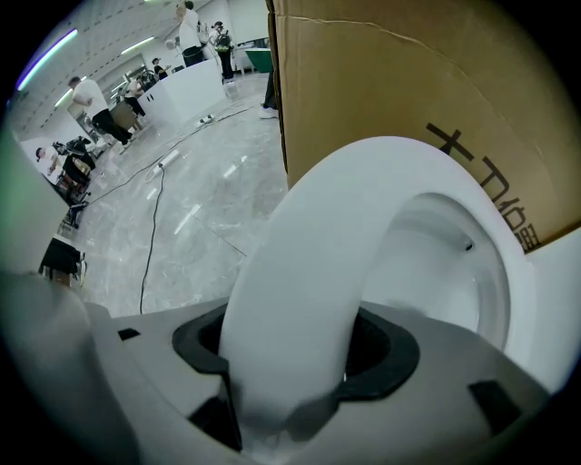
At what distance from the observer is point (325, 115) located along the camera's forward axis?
0.166m

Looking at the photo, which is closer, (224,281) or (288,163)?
(288,163)

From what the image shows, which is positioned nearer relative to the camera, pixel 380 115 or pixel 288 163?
pixel 380 115

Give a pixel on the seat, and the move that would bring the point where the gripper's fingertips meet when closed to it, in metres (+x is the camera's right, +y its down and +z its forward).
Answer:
(319, 236), offset (0.022, -0.050, -0.036)

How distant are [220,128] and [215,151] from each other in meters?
0.348

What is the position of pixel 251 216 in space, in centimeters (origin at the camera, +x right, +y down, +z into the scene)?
(-17.3, -5.9, 56.9)

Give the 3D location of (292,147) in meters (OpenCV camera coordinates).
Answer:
(0.003, -0.168, 0.252)

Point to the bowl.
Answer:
(448, 264)

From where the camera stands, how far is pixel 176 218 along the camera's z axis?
0.577 metres

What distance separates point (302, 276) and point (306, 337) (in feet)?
0.113

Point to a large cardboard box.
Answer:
(398, 81)

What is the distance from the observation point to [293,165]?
0.955 feet

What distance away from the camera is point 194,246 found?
1.705 feet

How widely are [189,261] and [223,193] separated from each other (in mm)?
351

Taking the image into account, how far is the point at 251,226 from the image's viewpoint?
0.550 m

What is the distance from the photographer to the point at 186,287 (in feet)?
1.482

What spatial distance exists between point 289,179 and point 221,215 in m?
0.397

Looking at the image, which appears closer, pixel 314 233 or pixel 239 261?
pixel 314 233

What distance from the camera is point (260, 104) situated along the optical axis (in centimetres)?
105.5

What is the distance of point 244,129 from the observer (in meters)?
0.857
